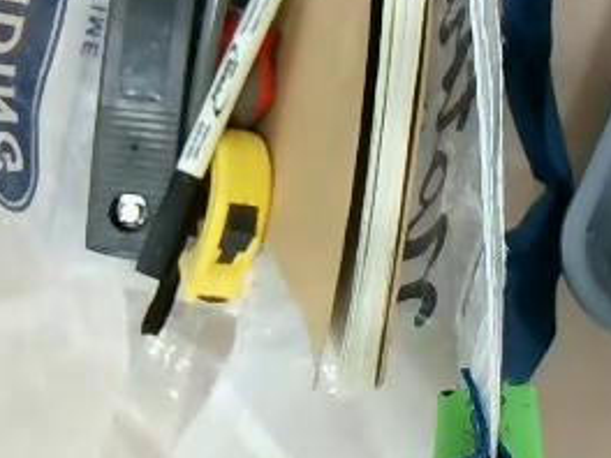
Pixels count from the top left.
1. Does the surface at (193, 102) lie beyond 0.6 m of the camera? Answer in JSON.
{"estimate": false}
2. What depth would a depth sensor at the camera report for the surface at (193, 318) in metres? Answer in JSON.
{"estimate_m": 0.332}
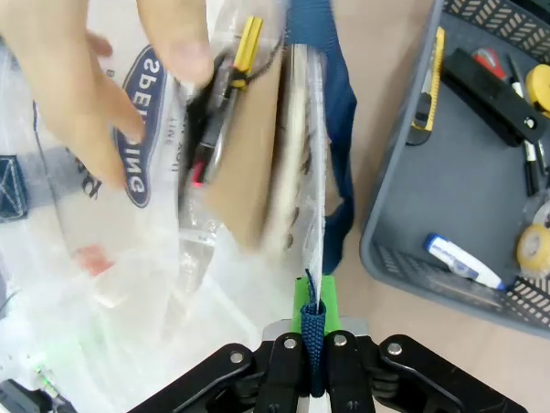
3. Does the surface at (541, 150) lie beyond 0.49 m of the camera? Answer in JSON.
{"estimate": false}
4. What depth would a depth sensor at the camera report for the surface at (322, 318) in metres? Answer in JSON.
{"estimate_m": 0.110}
